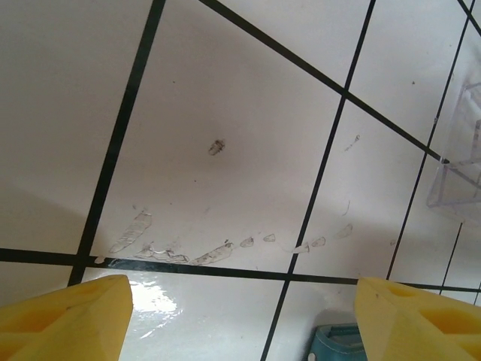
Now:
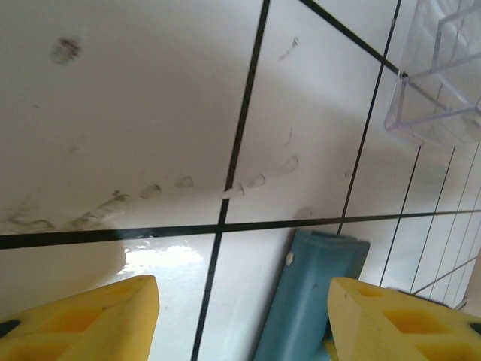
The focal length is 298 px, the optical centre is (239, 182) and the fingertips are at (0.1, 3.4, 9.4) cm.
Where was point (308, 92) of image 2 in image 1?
[364, 175]
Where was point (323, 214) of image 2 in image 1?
[369, 275]
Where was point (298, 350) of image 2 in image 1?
out of view
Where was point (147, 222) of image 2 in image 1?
[241, 265]
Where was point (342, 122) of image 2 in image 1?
[390, 199]
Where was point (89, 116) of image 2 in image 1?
[220, 188]
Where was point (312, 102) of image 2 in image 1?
[366, 183]
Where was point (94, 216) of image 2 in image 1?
[210, 256]
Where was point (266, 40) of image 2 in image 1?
[336, 137]
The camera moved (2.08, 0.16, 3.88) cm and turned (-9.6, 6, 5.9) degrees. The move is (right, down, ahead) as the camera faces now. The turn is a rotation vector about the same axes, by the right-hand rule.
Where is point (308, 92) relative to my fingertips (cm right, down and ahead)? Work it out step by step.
Match in image 1: (364, 175)
Lens distortion: small
Corrected for the turn = (364, 175) rotated by (9.6, -6, -5.9) degrees = (327, 114)
Parallax in y = 114 - 92 = 22 px
Pixels from centre = 114 - 182 = -68 px
Depth = (focal length · move down - pixels from centre · move ahead) / parallax = (298 · 0.16 - (-68) · 3.88) / 22 = (47.68 - (-263.84)) / 22 = 311.52 / 22 = 14.2 cm
Right of the camera = (x - centre x) · depth / focal length = (308 - 239) · 14.2 / 298 = 3.3 cm
Down from the camera = (y - centre y) · depth / focal length = (92 - 182) · 14.2 / 298 = -4.3 cm
From the fingertips = (right, down, depth) - fingertips = (3.3, -4.3, 14.2) - (0.1, 3.4, 9.4) = (3.2, -7.7, 4.8) cm
Would the fingertips close on that exact spot? no
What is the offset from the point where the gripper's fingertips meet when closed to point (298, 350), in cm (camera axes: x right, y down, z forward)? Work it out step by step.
Match in image 1: out of view, so can't triangulate
Depth ≈ 15.4 cm
Right of the camera = (x - centre x) · depth / focal length = (298 - 239) · 15.4 / 298 = 3.0 cm
Down from the camera = (y - centre y) · depth / focal length = (350 - 182) · 15.4 / 298 = 8.7 cm
From the fingertips = (right, down, depth) - fingertips = (3.0, 8.7, 15.4) - (0.1, 3.4, 9.4) = (2.9, 5.3, 6.0) cm
Would the fingertips close on that exact spot? no
